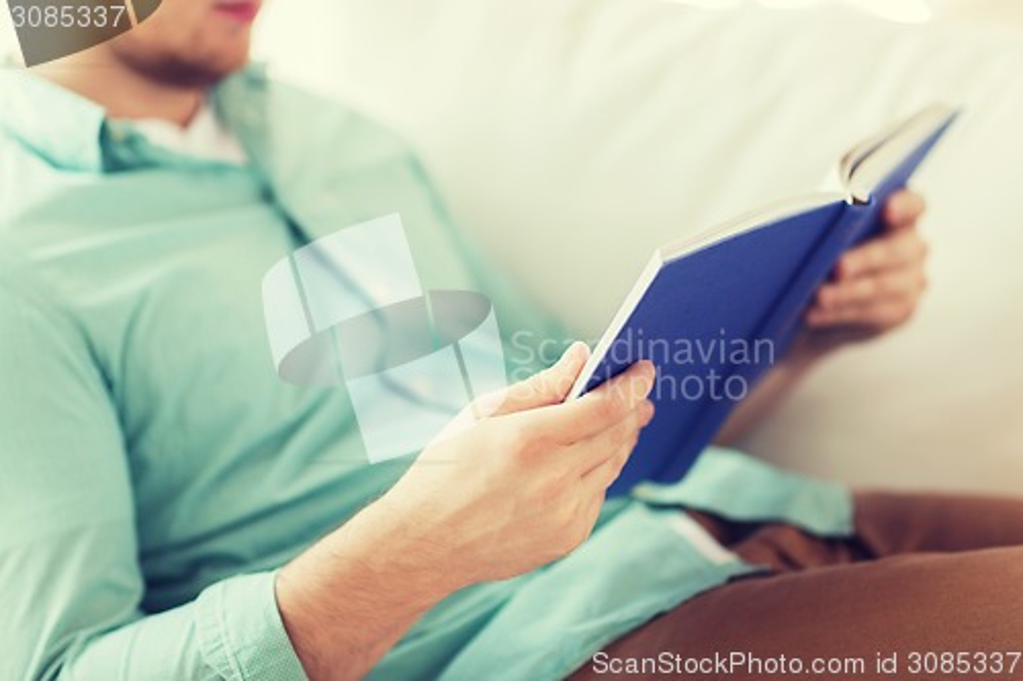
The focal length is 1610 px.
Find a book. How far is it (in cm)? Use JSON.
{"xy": [745, 297], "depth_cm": 87.9}
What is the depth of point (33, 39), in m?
0.777
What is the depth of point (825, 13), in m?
1.150
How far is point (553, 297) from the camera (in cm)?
113.8
